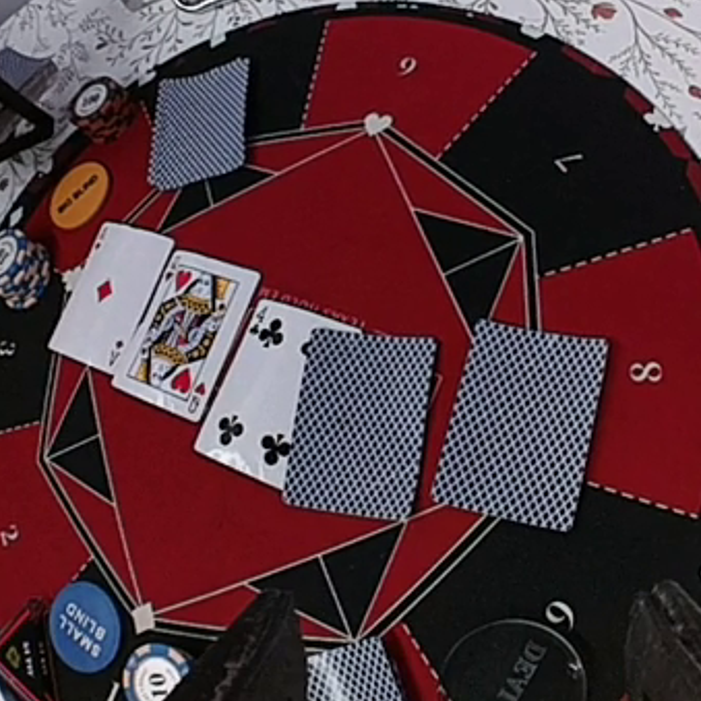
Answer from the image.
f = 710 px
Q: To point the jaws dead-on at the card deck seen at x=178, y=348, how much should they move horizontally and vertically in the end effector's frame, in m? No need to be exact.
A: left by 0.14, down by 0.10
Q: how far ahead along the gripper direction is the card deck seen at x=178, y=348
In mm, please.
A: 231
